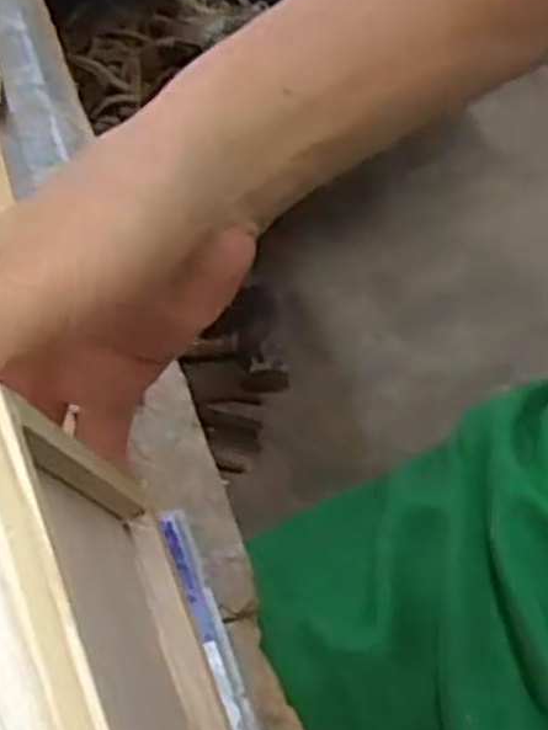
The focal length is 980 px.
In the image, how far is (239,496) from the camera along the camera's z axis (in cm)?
107.0

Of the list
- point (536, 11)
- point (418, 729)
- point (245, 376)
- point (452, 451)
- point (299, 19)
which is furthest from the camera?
point (245, 376)

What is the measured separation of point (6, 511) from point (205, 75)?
128 millimetres

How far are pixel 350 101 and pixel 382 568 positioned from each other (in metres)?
0.188

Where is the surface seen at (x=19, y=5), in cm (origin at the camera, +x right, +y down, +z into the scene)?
(-12.7, -17.8, 48.6)

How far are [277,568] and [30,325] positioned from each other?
220 mm

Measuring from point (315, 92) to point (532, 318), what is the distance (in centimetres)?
99.1

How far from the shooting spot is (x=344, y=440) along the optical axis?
111.7cm

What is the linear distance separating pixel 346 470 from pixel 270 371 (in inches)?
5.62

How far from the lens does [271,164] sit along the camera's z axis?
276 mm

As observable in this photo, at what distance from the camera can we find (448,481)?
1.308ft

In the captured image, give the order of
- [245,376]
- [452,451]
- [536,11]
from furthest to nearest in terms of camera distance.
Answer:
[245,376] > [452,451] > [536,11]

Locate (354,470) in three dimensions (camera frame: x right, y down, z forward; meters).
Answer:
(0.091, 0.121, 1.110)

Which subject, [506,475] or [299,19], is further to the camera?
[506,475]

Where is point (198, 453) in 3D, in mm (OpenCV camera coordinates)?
(-29, 34, 376)

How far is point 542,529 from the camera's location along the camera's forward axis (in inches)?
14.57

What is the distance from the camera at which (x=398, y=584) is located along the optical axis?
1.250 feet

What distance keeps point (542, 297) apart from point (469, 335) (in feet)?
0.368

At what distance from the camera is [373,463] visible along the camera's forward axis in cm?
111.6

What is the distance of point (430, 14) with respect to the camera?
286mm

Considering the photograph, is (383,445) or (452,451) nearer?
(452,451)

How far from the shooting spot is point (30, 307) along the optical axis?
0.763ft

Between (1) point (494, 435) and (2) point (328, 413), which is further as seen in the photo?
(2) point (328, 413)
